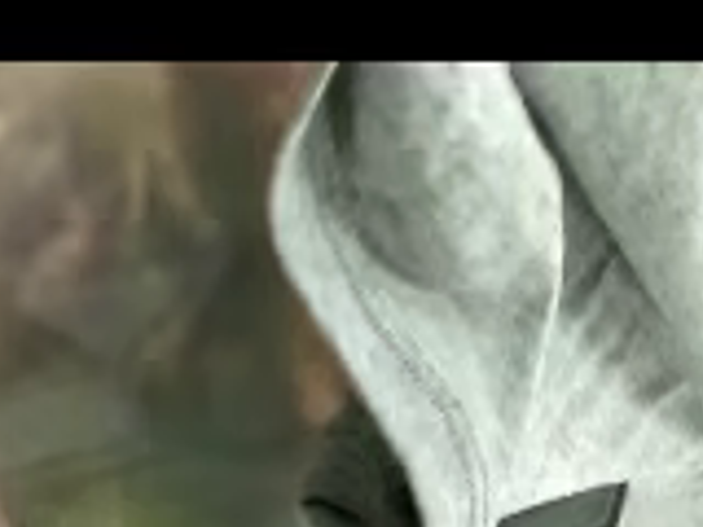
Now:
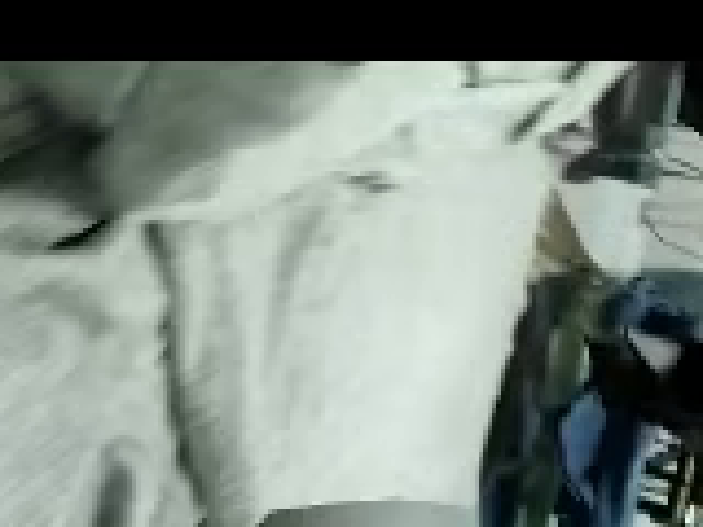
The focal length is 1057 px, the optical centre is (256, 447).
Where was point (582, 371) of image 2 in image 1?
out of view
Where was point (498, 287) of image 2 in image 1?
out of view
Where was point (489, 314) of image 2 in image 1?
out of view
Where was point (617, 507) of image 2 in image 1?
out of view
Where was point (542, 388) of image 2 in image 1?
out of view
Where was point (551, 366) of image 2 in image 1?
out of view
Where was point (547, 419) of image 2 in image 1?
out of view
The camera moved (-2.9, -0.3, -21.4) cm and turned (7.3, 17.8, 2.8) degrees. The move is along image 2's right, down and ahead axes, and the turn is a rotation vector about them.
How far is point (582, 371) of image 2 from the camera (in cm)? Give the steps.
In image 1: out of view, so can't triangulate
Depth ≈ 98.3 cm
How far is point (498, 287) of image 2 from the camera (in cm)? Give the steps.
In image 1: out of view, so can't triangulate
Depth ≈ 67.7 cm
